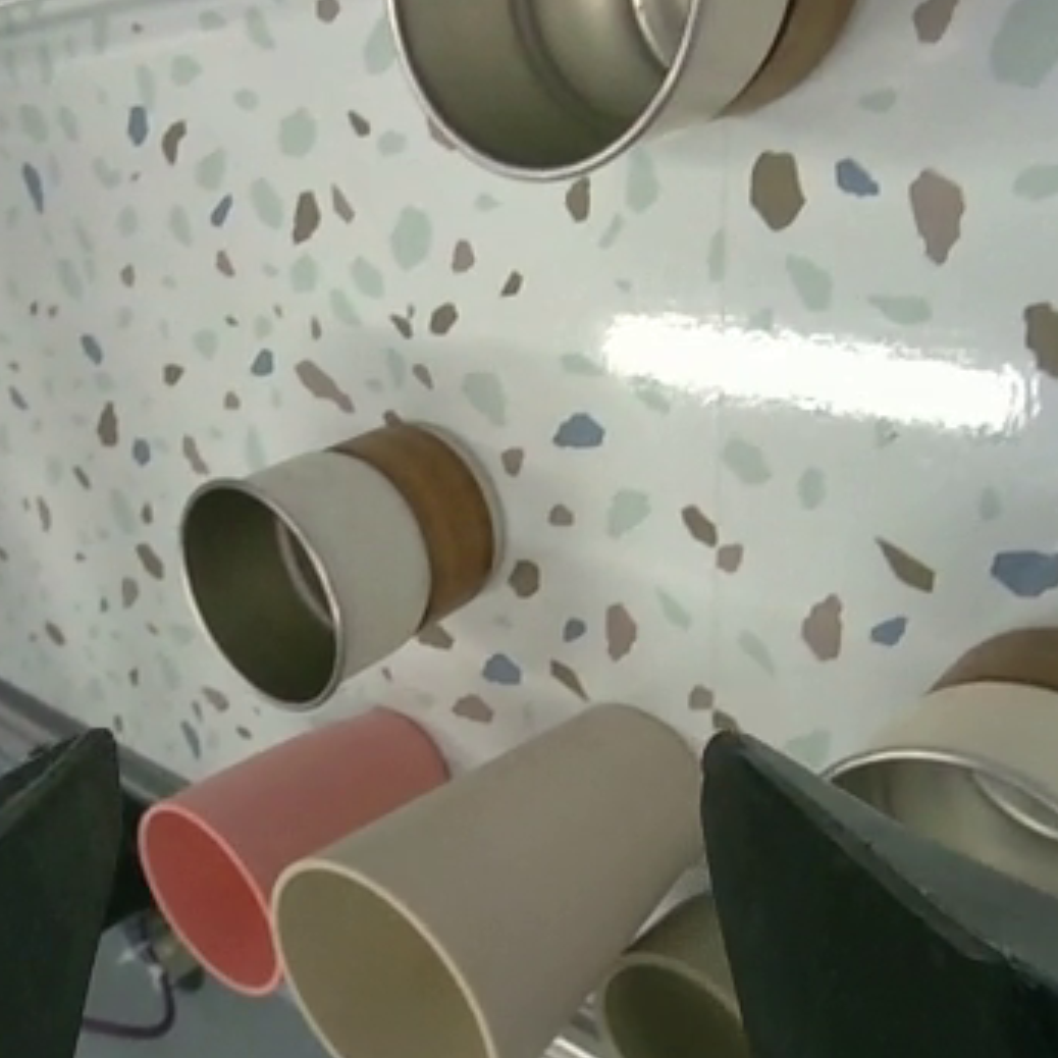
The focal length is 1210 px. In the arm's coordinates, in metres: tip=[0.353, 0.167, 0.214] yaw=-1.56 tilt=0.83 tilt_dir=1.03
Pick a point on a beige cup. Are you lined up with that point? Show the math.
Beige cup: at (451, 931)
Where the gripper would land if lowered vertically: (1000, 397)
Offset right in the picture ≈ -0.065 m
Offset up in the picture ≈ -0.125 m
Picture right, in the arm's axes = (cos(yaw), sin(yaw)) = (cos(-1.56), sin(-1.56)) = (0.011, -1.000)
Picture up, in the arm's axes = (-sin(yaw), cos(yaw)) = (1.000, 0.011)
Move = offset right * picture right + offset up * picture up = -0.065 * (0.011, -1.000) + (-0.125) * (1.000, 0.011) = (-0.126, 0.064) m
New position = tip + move = (0.353, 0.167) + (-0.126, 0.064) = (0.227, 0.231) m
Distance to move = sqrt((-0.126)^2 + 0.064^2) = 0.141 m
Lined up (within 0.02 m)? 0.141 >= 0.02, so no
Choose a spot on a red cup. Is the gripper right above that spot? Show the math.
Red cup: at (350, 769)
Where the gripper would land if lowered vertically: (1000, 397)
Offset right in the picture ≈ -0.188 m
Offset up in the picture ≈ -0.176 m
Picture right, in the arm's axes = (cos(yaw), sin(yaw)) = (cos(-1.56), sin(-1.56)) = (0.011, -1.000)
Picture up, in the arm's axes = (-sin(yaw), cos(yaw)) = (1.000, 0.011)
Move = offset right * picture right + offset up * picture up = -0.188 * (0.011, -1.000) + (-0.176) * (1.000, 0.011) = (-0.178, 0.186) m
New position = tip + move = (0.353, 0.167) + (-0.178, 0.186) = (0.175, 0.353) m
Distance to move = sqrt((-0.178)^2 + 0.186^2) = 0.257 m
Lined up (within 0.02 m)? 0.257 >= 0.02, so no
